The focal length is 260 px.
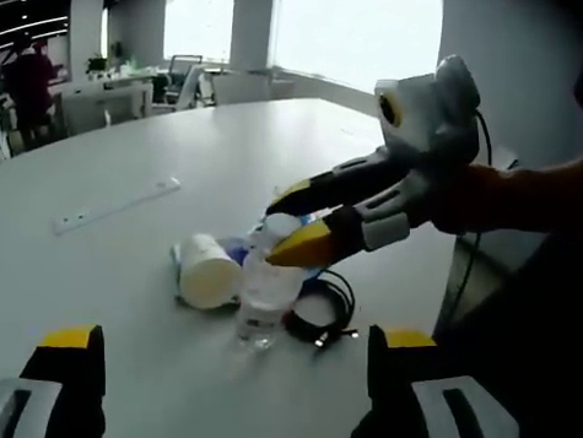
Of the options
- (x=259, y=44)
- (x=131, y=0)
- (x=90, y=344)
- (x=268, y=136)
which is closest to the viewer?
(x=90, y=344)

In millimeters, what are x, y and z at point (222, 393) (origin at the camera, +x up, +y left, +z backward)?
(-194, 68, -233)

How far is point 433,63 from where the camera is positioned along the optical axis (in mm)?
1661

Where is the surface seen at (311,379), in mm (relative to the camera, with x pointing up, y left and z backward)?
(-191, -30, -267)

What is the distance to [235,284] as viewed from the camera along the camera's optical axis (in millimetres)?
316

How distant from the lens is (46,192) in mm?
439

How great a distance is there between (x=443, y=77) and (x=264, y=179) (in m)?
0.541

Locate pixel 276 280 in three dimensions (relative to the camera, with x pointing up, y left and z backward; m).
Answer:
(-0.052, 0.012, -0.216)

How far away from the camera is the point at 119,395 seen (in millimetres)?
192

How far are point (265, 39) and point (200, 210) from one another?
2.864m

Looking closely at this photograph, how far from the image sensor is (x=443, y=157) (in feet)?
0.490

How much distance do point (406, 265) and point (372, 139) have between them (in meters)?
0.787

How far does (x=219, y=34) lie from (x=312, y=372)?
12.746 ft

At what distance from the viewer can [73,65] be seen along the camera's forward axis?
2.931 m

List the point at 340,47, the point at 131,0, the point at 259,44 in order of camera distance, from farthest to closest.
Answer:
the point at 131,0, the point at 259,44, the point at 340,47

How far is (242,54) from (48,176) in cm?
298.0

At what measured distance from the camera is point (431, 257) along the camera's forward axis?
0.494 meters

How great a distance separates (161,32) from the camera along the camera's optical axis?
10.694 ft

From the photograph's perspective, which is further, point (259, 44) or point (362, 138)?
point (259, 44)

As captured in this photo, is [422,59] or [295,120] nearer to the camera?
[295,120]

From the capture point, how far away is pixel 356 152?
3.011ft

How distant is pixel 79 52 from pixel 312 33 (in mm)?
4411

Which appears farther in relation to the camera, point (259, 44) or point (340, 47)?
point (259, 44)
